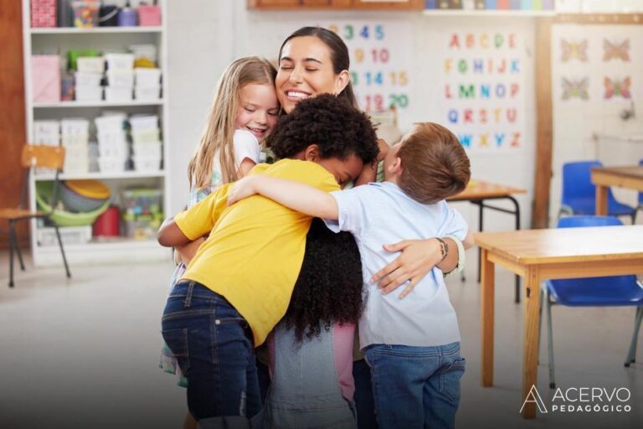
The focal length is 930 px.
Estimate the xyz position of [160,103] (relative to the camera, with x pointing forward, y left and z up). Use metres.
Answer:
(6.97, 1.21, 0.83)

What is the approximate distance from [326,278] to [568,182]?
4.90m

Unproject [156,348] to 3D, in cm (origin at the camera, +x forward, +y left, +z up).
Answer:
(478, 85, -69)

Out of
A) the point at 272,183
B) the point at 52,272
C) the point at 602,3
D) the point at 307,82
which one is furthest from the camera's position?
the point at 602,3

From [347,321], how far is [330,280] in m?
0.13

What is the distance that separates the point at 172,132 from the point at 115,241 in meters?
0.96

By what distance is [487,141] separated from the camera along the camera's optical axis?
25.8 ft

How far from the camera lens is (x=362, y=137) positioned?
7.27 feet

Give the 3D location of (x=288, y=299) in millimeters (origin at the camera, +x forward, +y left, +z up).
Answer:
(2125, 76, -194)

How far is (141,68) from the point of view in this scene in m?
6.99

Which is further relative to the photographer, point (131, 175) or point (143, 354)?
point (131, 175)

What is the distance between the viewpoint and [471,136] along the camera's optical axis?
7832mm

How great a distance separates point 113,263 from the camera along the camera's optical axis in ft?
23.0

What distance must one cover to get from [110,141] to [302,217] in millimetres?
5079

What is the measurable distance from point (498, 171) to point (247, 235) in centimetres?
607

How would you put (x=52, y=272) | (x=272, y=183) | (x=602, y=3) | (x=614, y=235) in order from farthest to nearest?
(x=602, y=3) > (x=52, y=272) > (x=614, y=235) > (x=272, y=183)

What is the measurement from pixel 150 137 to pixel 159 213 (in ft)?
2.05

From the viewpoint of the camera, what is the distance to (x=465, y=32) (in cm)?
773

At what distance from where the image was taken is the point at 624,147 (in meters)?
7.80

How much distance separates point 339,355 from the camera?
225cm

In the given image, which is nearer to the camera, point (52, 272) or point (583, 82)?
point (52, 272)

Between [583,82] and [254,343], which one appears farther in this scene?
[583,82]

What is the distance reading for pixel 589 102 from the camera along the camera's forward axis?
800 centimetres
